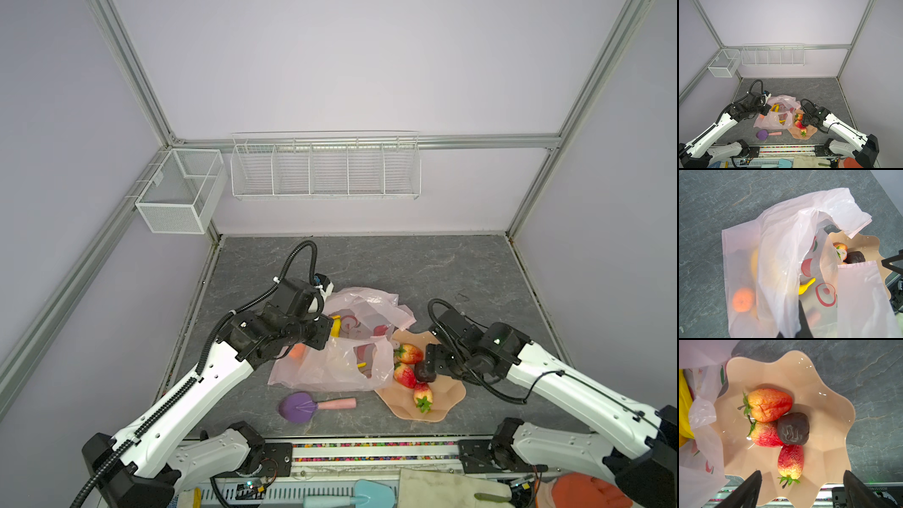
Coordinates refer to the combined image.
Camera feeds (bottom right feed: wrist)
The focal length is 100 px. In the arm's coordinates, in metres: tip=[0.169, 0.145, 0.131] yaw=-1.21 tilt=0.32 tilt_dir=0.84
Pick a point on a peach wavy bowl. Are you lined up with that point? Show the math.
Peach wavy bowl: pixel (826, 413)
Spot straight below the gripper: (809, 437)
Offset right in the picture ~ 0.032 m
Offset up in the picture ~ 0.050 m
Picture right, in the arm's axes = (cos(yaw), sin(yaw)) = (cos(-1.21), sin(-1.21)) = (0.353, -0.936)
Picture up, in the arm's axes = (-sin(yaw), cos(yaw)) = (0.936, 0.353)
Move = offset right * picture right + offset up * picture up = 0.032 * (0.353, -0.936) + 0.050 * (0.936, 0.353) = (0.058, -0.012) m
Goal = tip + move = (0.169, 0.145) + (0.058, -0.012) = (0.227, 0.133) m
Length of the move = sqrt(0.058**2 + (-0.012)**2) = 0.059 m
Lined up (within 0.02 m)? 0.059 >= 0.02, so no
